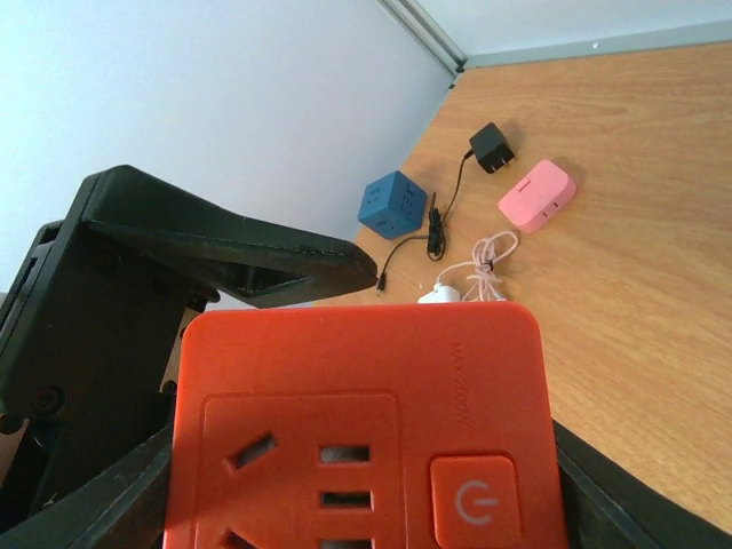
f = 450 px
In the comparison between the spot at pixel [153, 240] and the spot at pixel [456, 213], the closer to the camera is the spot at pixel [153, 240].
Along the camera's viewing axis, the spot at pixel [270, 518] is 65 millimeters out.
The distance from the spot at pixel [18, 435] to the spot at pixel [87, 378] is 22 millimeters.
The depth at the spot at pixel [87, 378] is 125 millimeters.
Measured from the camera, the spot at pixel [532, 371] is 70 millimeters away.
In camera coordinates, the spot at pixel [18, 435] has a depth of 121 millimeters.
The distance between the camera and the spot at pixel [230, 406] comes out to 70 millimeters.
